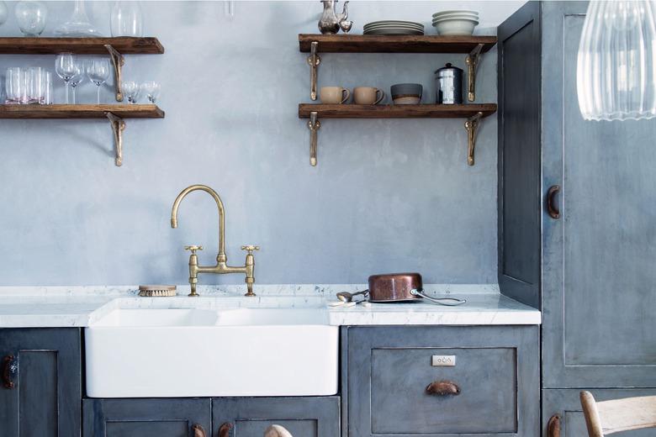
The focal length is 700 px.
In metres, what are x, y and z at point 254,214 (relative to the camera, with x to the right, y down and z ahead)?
(-0.29, -0.01, 2.78)

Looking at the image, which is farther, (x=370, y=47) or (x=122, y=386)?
(x=370, y=47)

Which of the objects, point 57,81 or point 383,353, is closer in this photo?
point 383,353

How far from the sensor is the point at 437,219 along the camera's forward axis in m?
2.81

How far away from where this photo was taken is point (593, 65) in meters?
1.21

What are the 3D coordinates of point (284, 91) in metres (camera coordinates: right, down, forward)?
(-0.17, -0.50, 2.78)

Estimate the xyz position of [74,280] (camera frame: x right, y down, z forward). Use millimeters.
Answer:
(-994, 242, 2756)

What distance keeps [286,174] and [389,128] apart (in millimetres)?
451

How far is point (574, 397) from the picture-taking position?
2260 mm

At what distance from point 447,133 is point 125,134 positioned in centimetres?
127

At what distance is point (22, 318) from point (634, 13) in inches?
74.3

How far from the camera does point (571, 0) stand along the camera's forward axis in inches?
89.2

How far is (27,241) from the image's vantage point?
275 cm

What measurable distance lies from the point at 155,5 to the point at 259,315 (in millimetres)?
1279

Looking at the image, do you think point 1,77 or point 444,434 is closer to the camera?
point 444,434

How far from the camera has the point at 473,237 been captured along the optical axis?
2812mm

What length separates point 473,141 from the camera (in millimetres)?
2777

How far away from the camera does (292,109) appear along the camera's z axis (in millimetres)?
2779

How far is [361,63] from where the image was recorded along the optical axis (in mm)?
2795

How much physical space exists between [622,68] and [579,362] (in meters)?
1.34

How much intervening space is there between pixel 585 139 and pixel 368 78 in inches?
35.3
